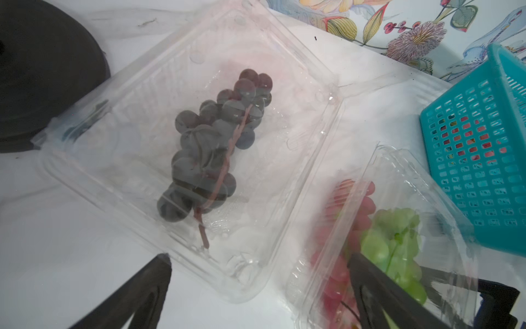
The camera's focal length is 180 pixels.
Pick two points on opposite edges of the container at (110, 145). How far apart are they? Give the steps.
True size ≈ 27.6 cm
Edge pixels: (133, 233), (286, 29)
Size in pixels = √((286 − 133)² + (233 − 29)²) = 255 px
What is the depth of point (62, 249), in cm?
12.0
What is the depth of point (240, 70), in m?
0.21
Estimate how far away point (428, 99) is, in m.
0.35
